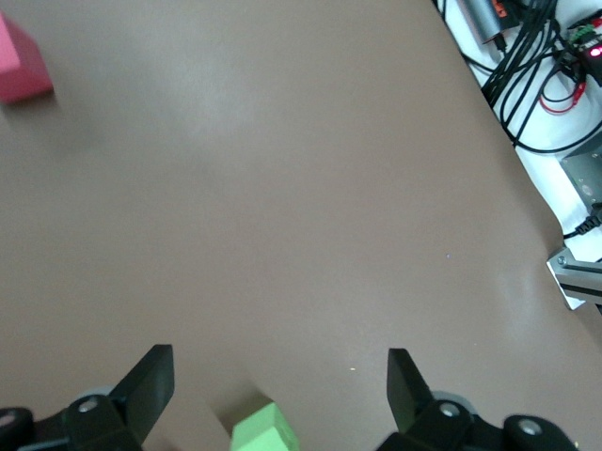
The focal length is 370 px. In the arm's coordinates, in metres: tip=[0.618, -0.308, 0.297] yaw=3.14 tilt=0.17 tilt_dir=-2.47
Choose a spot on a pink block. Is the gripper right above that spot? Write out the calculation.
Pink block: pixel (23, 74)
Spot straight below the gripper: (265, 282)
Gap right in the picture ~ -0.259 m
Gap up in the picture ~ 0.241 m
Picture right, in the arm's axes = (cos(yaw), sin(yaw)) = (cos(3.14), sin(3.14)) = (-1.000, 0.002)
Picture up, in the arm's axes = (-sin(yaw), cos(yaw)) = (-0.002, -1.000)
Move = gap right * picture right + gap up * picture up = -0.259 * (-1.000, 0.002) + 0.241 * (-0.002, -1.000) = (0.259, -0.242) m
Goal = tip + move = (0.618, -0.308) + (0.259, -0.242) = (0.877, -0.550) m
Distance to move = sqrt(0.259**2 + (-0.242)**2) = 0.354 m
Lined up (within 0.02 m)? 0.354 >= 0.02, so no
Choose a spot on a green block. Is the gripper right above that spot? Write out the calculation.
Green block: pixel (264, 431)
Spot straight below the gripper: (265, 282)
Gap right in the picture ~ -0.006 m
Gap up in the picture ~ -0.160 m
Picture right, in the arm's axes = (cos(yaw), sin(yaw)) = (cos(3.14), sin(3.14)) = (-1.000, 0.002)
Picture up, in the arm's axes = (-sin(yaw), cos(yaw)) = (-0.002, -1.000)
Move = gap right * picture right + gap up * picture up = -0.006 * (-1.000, 0.002) + (-0.160) * (-0.002, -1.000) = (0.006, 0.160) m
Goal = tip + move = (0.618, -0.308) + (0.006, 0.160) = (0.624, -0.148) m
Distance to move = sqrt(0.006**2 + 0.160**2) = 0.160 m
Lined up (within 0.02 m)? 0.160 >= 0.02, so no
